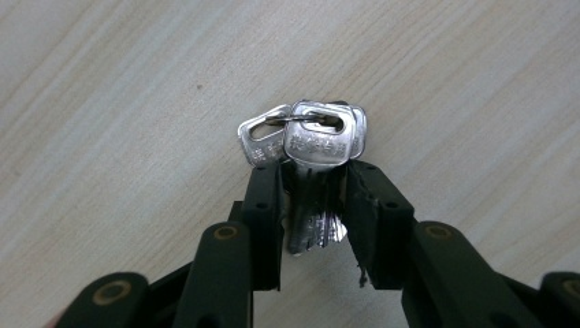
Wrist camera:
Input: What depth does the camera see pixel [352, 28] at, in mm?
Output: approx. 107 mm
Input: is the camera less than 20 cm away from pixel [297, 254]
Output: yes
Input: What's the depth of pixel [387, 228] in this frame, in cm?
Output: approx. 7.0 cm
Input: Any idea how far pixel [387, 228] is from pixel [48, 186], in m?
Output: approx. 0.123 m
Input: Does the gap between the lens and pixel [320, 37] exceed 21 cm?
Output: no
